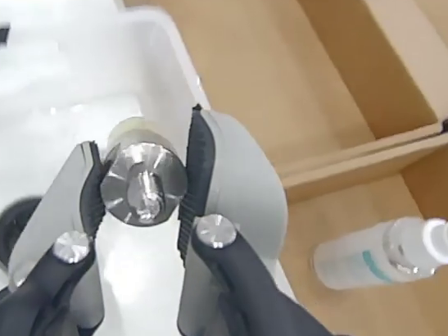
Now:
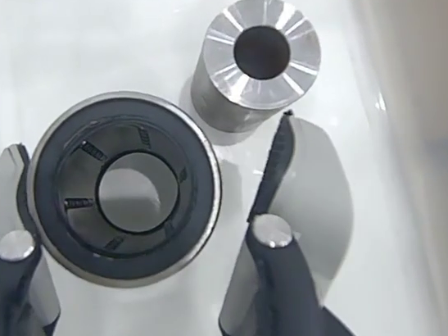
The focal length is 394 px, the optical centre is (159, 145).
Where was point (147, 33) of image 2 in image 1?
[44, 162]
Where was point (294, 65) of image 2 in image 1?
[110, 172]
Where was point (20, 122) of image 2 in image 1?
out of view
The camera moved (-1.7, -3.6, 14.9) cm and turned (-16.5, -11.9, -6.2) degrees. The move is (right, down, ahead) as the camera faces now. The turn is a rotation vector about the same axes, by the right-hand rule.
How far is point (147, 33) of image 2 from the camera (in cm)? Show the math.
Same point in image 1: (44, 162)
Lens distortion: small
Corrected for the turn = (44, 162) rotated by (16.5, 11.9, 6.2) degrees = (132, 40)
Shift in x = 132 - 147 = -15 px
Pixels from centre = 132 - 159 = -27 px
Depth = (focal length * move right - pixels from centre * move ahead) / shift = (394 * (-1.7) - (-27) * 14.9) / (-15) = (-669.8 - (-402.3)) / (-15) = -267.5 / (-15) = 17.8 cm
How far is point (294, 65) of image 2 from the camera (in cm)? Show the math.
Same point in image 1: (110, 172)
Lens distortion: small
Corrected for the turn = (110, 172) rotated by (16.5, 11.9, 6.2) degrees = (196, 56)
Shift in x = 196 - 294 = -98 px
Pixels from centre = 196 - 159 = 37 px
Depth = (focal length * move right - pixels from centre * move ahead) / shift = (394 * (-1.7) - 37 * 14.9) / (-98) = (-669.8 - 551.3) / (-98) = -1221.1 / (-98) = 12.5 cm
